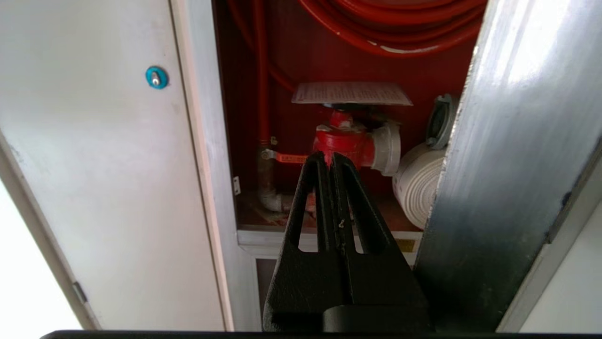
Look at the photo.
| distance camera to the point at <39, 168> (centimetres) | 82.8 |
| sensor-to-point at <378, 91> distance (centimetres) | 55.9 |
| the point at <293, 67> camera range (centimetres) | 62.1 |
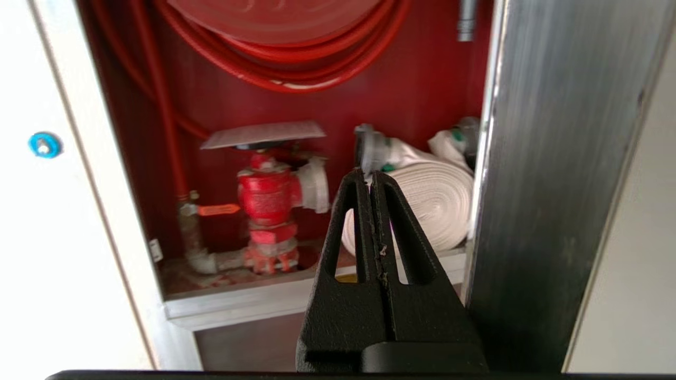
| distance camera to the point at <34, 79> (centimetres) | 61.8 |
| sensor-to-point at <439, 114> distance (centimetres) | 73.8 |
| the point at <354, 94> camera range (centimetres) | 69.1 |
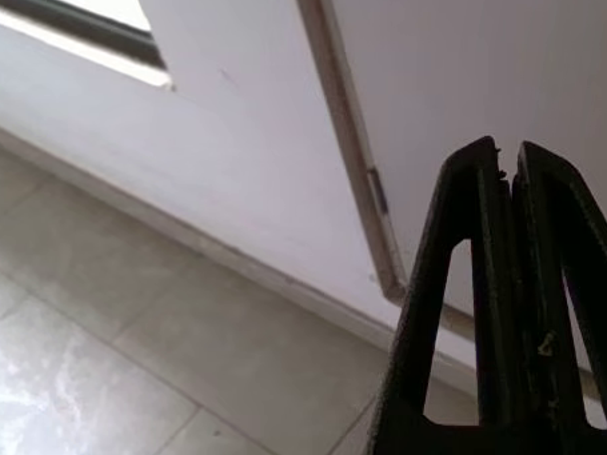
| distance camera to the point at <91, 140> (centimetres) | 211.8 |
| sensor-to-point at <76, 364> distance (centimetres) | 197.1 |
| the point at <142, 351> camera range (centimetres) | 193.9 |
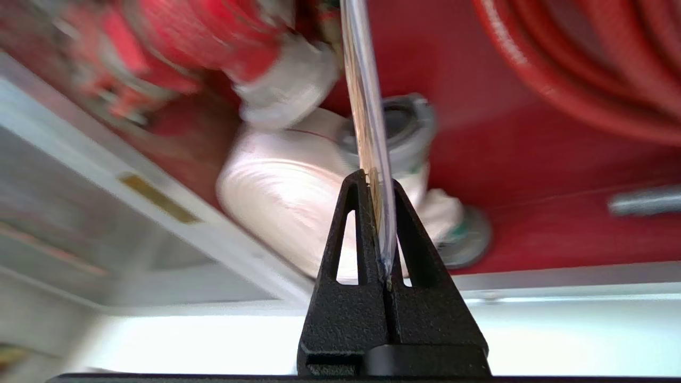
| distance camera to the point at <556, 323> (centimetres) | 36.4 |
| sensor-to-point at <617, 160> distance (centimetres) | 42.5 |
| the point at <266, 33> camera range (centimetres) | 27.2 |
